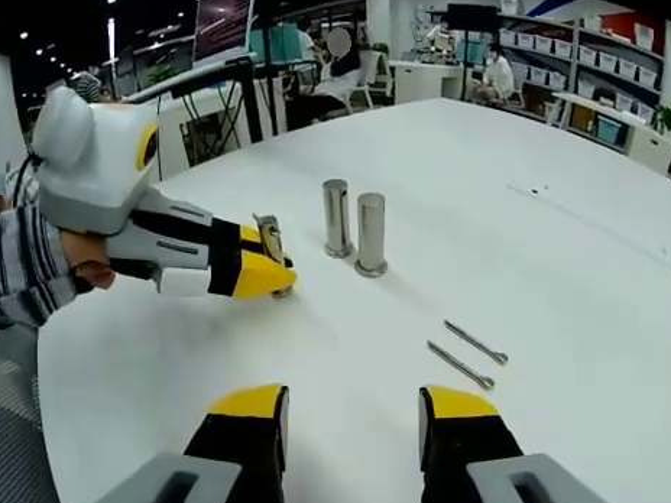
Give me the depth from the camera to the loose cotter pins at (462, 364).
about 17 cm
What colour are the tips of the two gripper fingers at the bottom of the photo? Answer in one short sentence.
The fingertips are yellow.
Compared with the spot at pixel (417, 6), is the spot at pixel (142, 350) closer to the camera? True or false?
true
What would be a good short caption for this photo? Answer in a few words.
Grippers handling metal pins on a table
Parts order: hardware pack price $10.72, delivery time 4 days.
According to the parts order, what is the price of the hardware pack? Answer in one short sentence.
The hardware pack costs $10.72.
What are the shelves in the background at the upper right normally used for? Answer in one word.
Storage
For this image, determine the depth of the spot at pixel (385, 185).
about 38 cm
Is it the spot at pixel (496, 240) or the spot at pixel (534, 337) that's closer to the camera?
the spot at pixel (534, 337)
